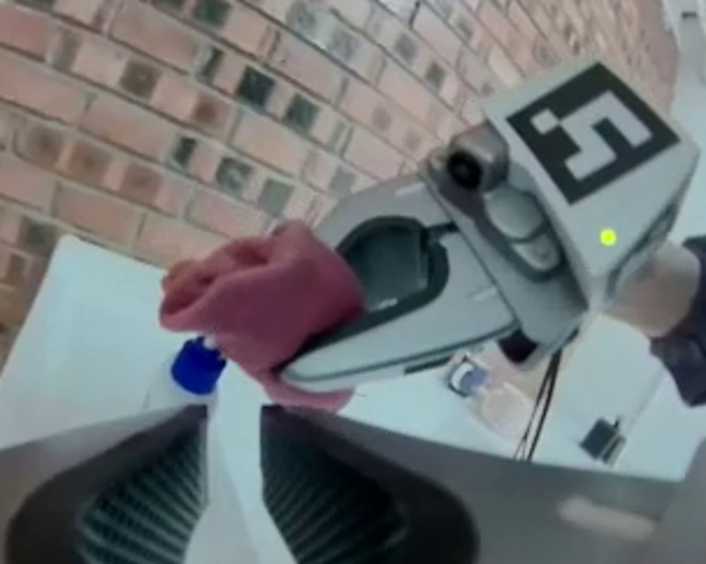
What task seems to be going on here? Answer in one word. Wiping
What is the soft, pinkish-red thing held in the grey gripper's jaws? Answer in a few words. A crumpled cloth
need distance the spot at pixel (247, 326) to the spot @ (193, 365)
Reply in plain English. ~8.5 cm
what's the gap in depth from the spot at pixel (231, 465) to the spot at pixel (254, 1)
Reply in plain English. 6.1 cm, approximately.
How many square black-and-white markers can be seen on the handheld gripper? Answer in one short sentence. There is one black-and-white marker in view.
